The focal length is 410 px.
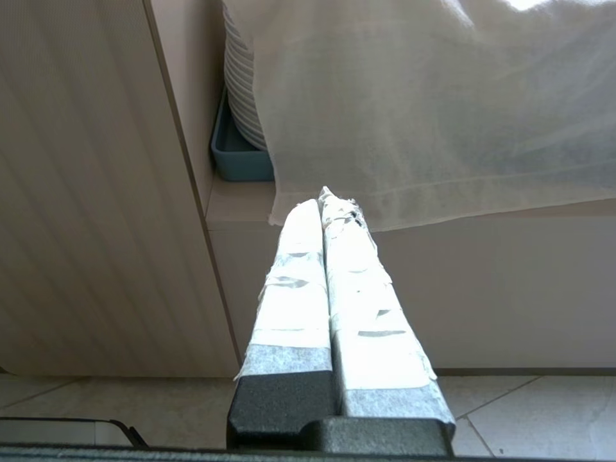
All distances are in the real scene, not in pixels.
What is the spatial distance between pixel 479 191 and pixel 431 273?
0.117 meters

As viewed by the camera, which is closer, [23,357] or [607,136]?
[607,136]

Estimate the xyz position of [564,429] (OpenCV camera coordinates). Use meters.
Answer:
(0.413, 0.320, 0.677)

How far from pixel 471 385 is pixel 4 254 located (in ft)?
2.383

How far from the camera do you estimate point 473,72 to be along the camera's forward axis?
0.382 m

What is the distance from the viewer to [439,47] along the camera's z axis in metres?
0.368

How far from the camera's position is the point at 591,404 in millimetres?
703

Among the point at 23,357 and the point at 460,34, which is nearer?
the point at 460,34

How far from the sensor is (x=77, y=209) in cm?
40.2

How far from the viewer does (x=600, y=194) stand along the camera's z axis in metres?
0.453

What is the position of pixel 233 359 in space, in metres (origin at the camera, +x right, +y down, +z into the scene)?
(-0.115, 0.198, 0.634)

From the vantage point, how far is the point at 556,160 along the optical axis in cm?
44.8

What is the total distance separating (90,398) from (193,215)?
1.672 ft

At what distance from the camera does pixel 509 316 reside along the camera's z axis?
58.2 cm

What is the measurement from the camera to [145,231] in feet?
1.397

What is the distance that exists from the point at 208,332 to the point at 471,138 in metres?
0.416

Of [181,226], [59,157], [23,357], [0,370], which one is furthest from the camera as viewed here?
[0,370]
